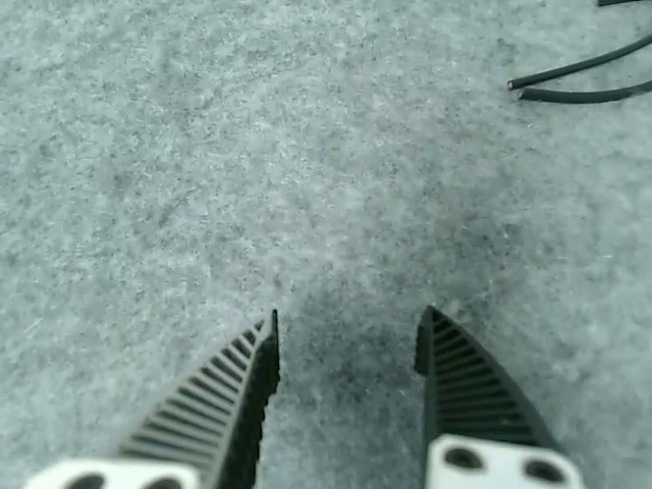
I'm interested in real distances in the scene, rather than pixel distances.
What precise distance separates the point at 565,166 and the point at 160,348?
0.160 meters

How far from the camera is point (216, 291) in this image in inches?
6.30

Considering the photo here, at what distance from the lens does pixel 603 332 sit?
15.4 centimetres

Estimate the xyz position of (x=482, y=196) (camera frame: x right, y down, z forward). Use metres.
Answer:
(0.058, -0.018, 0.169)

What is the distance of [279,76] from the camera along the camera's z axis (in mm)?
185

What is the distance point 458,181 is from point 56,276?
14.9 centimetres

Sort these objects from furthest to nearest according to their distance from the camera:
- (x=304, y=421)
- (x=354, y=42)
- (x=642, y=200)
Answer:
(x=354, y=42) > (x=642, y=200) > (x=304, y=421)

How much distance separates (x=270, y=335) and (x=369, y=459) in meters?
0.059

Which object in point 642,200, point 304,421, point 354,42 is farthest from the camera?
point 354,42

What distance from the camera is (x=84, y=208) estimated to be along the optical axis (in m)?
0.170

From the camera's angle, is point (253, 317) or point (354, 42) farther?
point (354, 42)

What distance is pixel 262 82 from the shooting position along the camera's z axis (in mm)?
184

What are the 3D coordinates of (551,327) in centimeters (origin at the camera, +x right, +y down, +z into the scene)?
(7.7, 2.8, 15.5)

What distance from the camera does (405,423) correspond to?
0.481ft

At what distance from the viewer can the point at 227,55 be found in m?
0.188

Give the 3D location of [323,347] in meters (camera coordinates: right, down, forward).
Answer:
(0.000, 0.034, 0.154)

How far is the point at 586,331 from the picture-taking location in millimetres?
154

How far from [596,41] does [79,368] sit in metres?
0.233

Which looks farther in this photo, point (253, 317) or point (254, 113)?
point (254, 113)

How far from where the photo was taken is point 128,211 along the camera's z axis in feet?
0.555

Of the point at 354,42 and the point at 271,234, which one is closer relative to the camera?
the point at 271,234

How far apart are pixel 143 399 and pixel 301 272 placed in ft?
0.217

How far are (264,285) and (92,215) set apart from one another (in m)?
0.069
